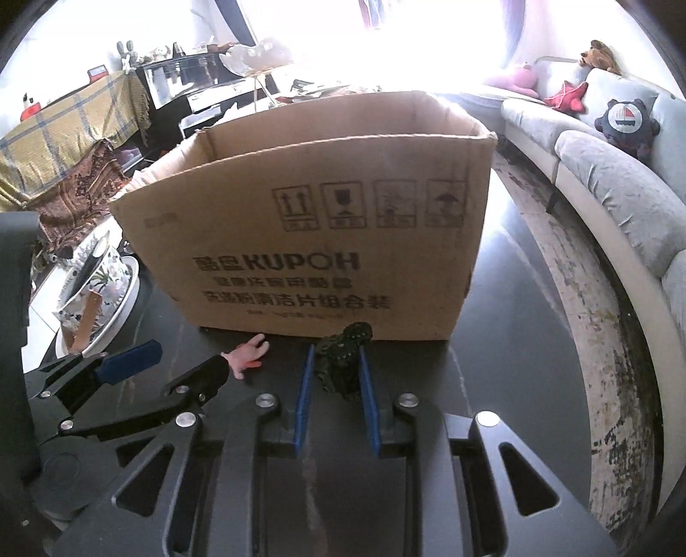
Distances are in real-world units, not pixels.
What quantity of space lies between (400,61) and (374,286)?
2809 mm

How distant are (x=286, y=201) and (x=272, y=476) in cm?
16.7

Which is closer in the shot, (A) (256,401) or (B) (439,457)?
(B) (439,457)

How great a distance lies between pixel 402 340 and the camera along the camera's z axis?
0.193m

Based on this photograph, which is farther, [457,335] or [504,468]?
[457,335]

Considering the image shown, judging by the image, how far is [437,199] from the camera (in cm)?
9.8

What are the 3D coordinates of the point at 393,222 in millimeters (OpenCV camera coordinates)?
(25, -25, 111)

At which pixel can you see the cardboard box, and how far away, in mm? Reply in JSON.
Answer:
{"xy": [299, 205], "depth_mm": 112}

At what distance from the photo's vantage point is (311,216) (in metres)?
0.115

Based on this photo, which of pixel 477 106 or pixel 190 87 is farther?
pixel 190 87

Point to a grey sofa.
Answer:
(613,188)

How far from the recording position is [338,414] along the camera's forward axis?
0.528 feet

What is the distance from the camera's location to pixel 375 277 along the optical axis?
140mm

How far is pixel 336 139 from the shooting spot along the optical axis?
88 millimetres

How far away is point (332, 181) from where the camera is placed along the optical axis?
0.330 feet

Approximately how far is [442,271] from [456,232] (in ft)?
0.087

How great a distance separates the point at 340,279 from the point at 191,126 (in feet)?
7.451

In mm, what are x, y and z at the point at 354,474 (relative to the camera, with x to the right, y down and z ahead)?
(11, 121, 130)

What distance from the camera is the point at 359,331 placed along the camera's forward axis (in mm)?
126
